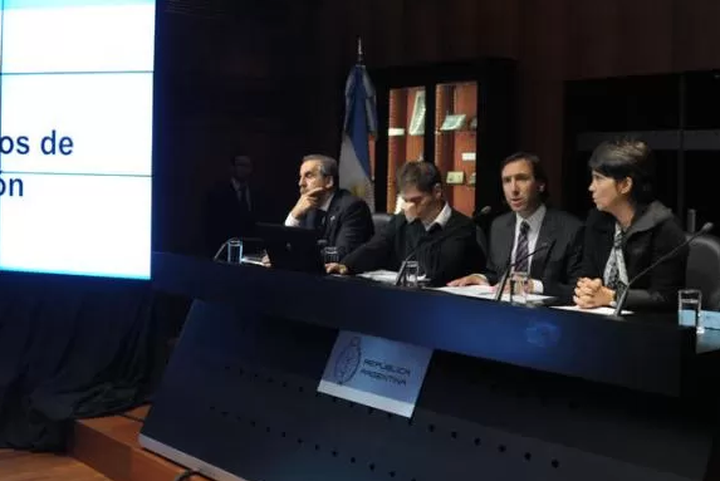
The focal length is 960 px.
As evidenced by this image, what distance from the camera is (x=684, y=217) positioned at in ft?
17.4

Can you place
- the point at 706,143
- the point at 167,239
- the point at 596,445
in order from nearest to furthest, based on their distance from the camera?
the point at 596,445 < the point at 706,143 < the point at 167,239

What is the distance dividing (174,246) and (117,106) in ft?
8.69

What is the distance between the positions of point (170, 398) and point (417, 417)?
1.30 m

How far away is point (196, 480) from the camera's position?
10.8ft

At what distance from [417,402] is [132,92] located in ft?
7.13

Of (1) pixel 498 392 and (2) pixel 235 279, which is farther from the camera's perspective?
(2) pixel 235 279

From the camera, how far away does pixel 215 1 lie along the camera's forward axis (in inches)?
274

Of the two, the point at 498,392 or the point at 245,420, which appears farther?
the point at 245,420

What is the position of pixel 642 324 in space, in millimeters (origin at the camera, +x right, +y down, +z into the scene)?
(586, 175, 2018)

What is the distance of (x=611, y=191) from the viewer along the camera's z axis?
115 inches

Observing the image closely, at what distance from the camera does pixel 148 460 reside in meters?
3.55

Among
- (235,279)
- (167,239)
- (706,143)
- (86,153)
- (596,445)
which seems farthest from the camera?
(167,239)

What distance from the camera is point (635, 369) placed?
6.60 feet

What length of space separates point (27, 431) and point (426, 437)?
2.30 m

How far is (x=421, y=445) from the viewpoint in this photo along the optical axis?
261 centimetres

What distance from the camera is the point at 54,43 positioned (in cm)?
426

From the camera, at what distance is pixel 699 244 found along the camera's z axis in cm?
308

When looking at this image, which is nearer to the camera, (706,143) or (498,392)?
(498,392)

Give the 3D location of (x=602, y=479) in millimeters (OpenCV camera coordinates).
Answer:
(551, 543, 2208)

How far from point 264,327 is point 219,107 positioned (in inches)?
155

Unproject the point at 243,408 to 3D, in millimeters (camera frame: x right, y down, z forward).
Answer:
(-395, 569, 3243)

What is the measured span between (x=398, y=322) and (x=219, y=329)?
1.12 meters
